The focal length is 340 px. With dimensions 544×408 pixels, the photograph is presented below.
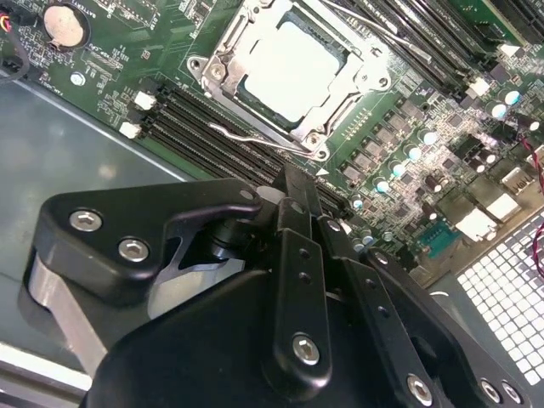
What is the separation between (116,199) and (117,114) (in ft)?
0.49

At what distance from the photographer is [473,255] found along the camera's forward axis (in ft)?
0.73

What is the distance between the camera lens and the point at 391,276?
0.358 ft

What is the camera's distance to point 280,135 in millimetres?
214

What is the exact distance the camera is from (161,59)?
0.19 metres

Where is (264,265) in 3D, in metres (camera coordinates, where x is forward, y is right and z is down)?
(0.096, -0.002, 0.018)

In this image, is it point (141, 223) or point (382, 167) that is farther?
point (382, 167)

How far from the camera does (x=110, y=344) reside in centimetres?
6.1

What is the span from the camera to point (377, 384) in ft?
0.22

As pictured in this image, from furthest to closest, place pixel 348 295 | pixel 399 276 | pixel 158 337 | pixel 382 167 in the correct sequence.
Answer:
pixel 382 167
pixel 399 276
pixel 348 295
pixel 158 337

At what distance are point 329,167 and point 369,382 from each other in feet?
0.56

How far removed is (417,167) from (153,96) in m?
0.17

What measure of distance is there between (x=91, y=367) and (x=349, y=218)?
0.18m

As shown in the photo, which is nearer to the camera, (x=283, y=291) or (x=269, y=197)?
(x=283, y=291)

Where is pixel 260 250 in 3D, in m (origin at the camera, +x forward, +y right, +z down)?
(0.109, -0.003, 0.016)

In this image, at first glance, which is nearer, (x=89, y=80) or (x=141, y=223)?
(x=141, y=223)

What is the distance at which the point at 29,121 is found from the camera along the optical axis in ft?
0.65

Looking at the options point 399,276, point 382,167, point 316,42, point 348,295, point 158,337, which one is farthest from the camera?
point 382,167

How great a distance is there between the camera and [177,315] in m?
0.07

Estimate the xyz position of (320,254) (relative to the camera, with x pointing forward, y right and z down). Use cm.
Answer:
(9.6, 1.4, 1.5)

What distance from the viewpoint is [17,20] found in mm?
172

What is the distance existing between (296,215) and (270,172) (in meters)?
0.11

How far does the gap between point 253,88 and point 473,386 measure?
0.550 ft
